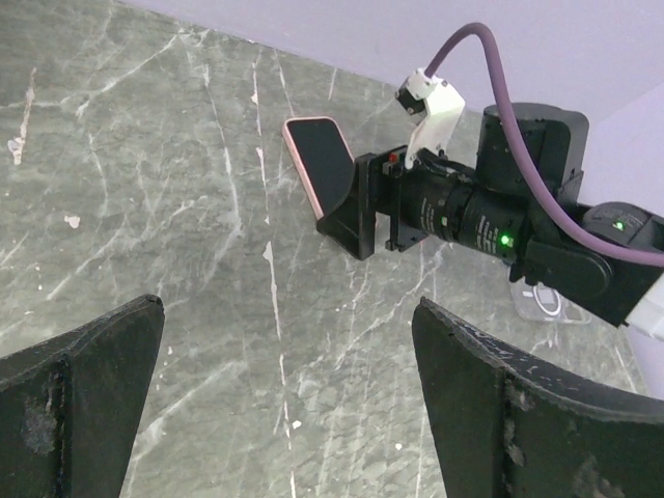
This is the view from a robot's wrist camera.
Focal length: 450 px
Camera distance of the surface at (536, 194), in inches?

11.6

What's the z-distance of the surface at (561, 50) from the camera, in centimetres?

66.4

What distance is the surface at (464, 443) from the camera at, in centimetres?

10.2

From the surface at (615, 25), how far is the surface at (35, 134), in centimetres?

72.8

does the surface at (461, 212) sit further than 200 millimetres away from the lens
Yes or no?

Yes.

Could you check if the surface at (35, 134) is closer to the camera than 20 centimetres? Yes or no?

No.

